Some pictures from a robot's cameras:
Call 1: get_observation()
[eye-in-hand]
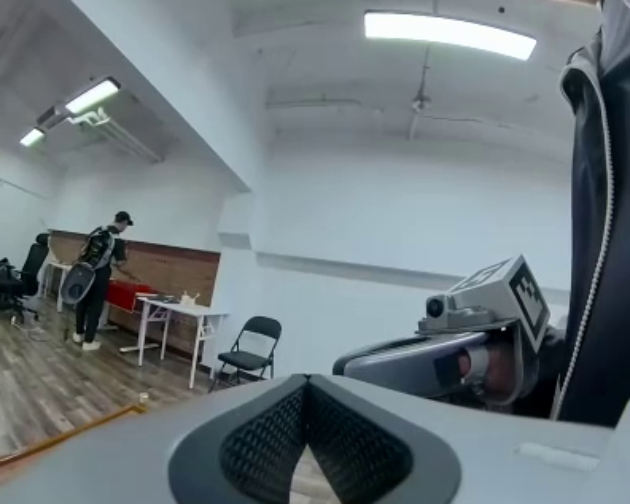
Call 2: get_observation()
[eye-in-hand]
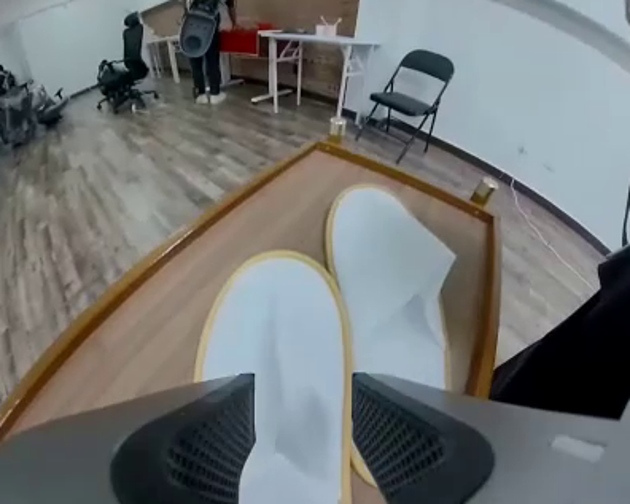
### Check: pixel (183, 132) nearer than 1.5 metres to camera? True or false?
False.

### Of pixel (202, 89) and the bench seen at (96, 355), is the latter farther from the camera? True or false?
False.

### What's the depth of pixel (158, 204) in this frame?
Its depth is about 1.21 metres.

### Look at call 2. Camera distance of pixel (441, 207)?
Roughly 0.29 metres.

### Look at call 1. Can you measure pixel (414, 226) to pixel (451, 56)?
Looks like 1.70 metres.

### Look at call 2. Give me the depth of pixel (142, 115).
It's 2.16 metres away.

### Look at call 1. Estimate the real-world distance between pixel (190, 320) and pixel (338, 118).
It comes to 3.08 metres.

